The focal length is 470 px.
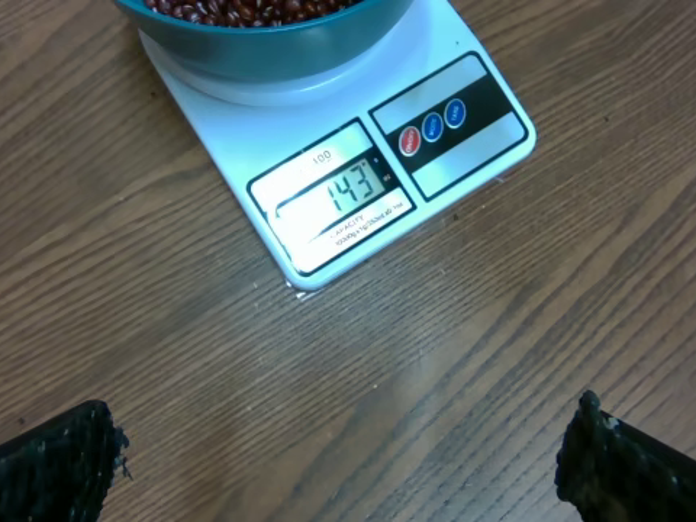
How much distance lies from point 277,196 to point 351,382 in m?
0.100

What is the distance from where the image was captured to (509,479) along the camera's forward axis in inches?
9.02

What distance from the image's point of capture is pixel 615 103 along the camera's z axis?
0.874 ft

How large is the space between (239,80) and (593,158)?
7.60 inches

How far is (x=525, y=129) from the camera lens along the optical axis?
0.806 feet

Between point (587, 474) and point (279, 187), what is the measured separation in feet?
0.599

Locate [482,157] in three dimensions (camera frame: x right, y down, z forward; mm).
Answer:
(69, -53, 243)

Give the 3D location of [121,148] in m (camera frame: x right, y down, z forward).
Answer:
(-0.125, -0.062, 0.258)

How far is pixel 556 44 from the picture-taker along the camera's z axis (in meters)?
0.273

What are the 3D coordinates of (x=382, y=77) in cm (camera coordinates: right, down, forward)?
(1.8, -9.5, 24.3)

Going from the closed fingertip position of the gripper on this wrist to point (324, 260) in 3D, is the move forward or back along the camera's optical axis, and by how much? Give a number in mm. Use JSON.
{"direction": "forward", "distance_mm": 136}

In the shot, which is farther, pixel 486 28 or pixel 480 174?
pixel 486 28

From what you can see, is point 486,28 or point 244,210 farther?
point 486,28

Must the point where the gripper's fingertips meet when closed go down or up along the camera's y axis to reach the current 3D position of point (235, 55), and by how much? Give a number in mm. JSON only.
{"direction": "up", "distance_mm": 112}

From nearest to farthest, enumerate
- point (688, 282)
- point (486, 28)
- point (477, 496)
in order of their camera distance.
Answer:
point (477, 496), point (688, 282), point (486, 28)

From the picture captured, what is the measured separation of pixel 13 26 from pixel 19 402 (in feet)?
0.695

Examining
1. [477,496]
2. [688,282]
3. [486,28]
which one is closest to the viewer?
[477,496]

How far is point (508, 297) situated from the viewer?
0.245 meters

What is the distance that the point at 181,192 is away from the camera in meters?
0.253

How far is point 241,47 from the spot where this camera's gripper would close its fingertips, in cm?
13.8

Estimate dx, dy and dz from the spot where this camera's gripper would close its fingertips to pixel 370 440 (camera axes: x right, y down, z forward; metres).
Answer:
(0.012, 0.054, 0.136)

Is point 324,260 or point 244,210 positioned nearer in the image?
point 324,260

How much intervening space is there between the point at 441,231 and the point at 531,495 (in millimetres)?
138

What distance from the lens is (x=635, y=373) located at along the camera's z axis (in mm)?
239

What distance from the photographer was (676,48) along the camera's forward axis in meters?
0.274

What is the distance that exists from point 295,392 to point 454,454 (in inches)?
3.33

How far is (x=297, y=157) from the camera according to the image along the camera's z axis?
23.7 cm
